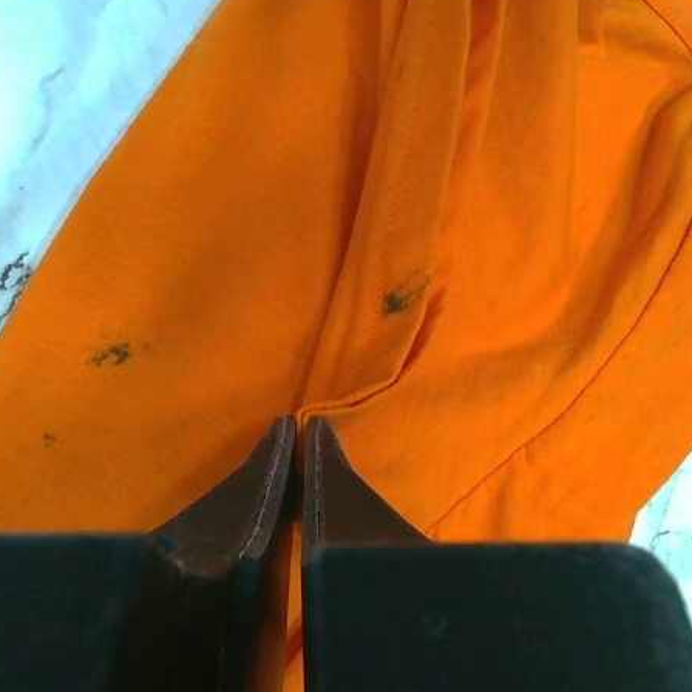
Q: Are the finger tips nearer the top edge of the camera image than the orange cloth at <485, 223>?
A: no
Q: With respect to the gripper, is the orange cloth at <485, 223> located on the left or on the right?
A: right
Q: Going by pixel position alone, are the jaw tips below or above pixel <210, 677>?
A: above
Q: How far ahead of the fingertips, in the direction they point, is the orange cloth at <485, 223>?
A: 61 millimetres
